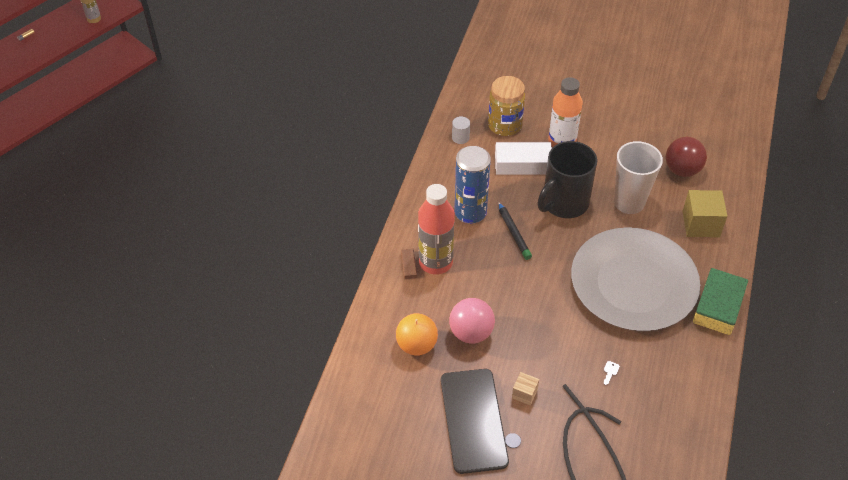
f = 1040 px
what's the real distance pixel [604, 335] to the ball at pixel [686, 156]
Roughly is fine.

I get 0.4 m.

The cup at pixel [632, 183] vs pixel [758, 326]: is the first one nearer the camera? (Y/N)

Y

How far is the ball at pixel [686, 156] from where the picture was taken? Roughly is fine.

I'd say 1.7 m.

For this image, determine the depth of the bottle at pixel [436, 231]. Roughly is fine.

Maybe 1.5 m.

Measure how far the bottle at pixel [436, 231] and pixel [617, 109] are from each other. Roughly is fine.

About 0.5 m.

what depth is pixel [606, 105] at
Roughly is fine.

Maybe 1.9 m.

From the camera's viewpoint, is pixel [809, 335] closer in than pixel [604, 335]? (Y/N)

N

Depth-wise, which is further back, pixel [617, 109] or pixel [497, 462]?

Pixel [617, 109] is farther.

